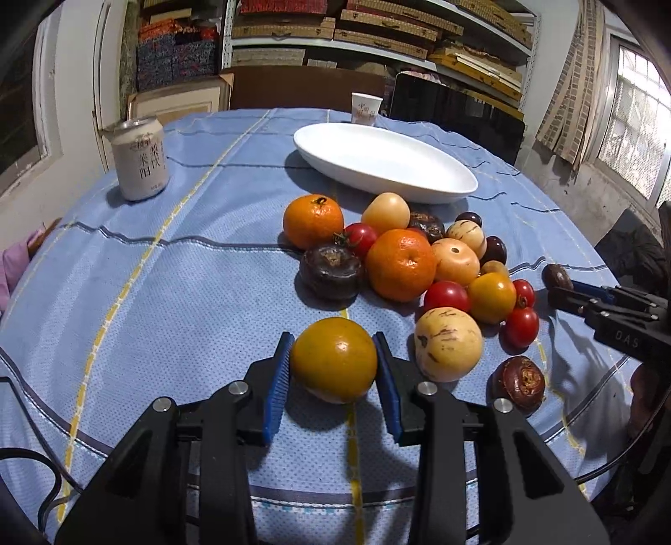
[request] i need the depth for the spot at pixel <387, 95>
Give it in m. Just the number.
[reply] 1.166
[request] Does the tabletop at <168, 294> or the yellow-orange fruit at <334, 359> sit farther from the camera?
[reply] tabletop
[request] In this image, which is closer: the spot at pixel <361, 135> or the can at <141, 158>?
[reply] can at <141, 158>
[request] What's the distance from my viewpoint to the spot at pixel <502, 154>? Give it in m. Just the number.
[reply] 1.333
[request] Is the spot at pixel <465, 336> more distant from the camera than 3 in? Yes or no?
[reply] yes
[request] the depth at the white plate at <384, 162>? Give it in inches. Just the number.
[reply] 13.8
